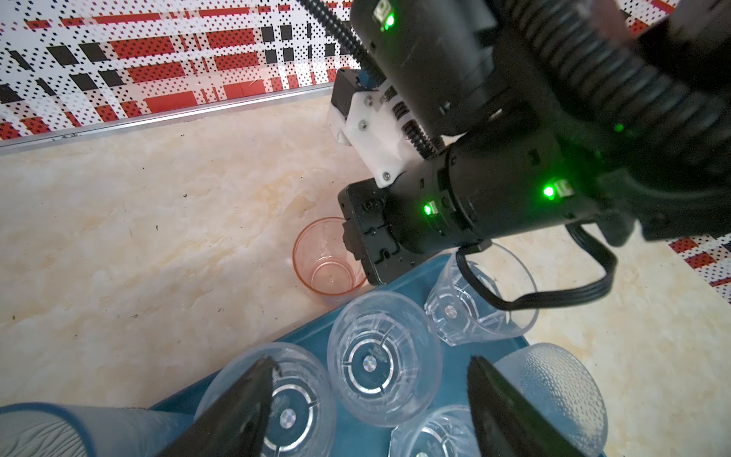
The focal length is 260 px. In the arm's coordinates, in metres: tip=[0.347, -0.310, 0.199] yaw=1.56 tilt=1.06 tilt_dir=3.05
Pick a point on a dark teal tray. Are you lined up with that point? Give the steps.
Dark teal tray: at (361, 440)
Going straight down, the gripper lands at: (340, 394)
Error right in the image ~ 0.021 m
Error up in the image ~ -0.033 m
Image right, in the arm's axes = (cos(yaw), sin(yaw)) = (cos(1.56), sin(1.56)) = (0.011, 1.000)
Image up, in the arm's axes = (-sin(yaw), cos(yaw)) = (-1.000, 0.011)
Move = error right * image right + error up * image up = 0.021 * (0.011, 1.000) + (-0.033) * (-1.000, 0.011) = (0.033, 0.021) m
Goal = tip + move = (0.347, -0.310) + (0.033, 0.021) = (0.380, -0.289) m
Distance to move = sqrt(0.033**2 + 0.021**2) = 0.039 m
Lined up (within 0.02 m)? 0.039 >= 0.02, so no
